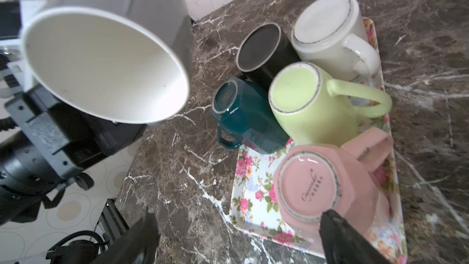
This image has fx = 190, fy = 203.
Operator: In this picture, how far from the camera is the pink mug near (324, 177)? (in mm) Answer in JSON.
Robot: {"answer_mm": 136}
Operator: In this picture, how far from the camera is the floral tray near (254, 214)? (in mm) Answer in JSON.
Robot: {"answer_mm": 282}
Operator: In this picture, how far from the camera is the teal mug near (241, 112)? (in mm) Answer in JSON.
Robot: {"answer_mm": 230}
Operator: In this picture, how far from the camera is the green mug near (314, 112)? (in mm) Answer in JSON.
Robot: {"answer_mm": 178}
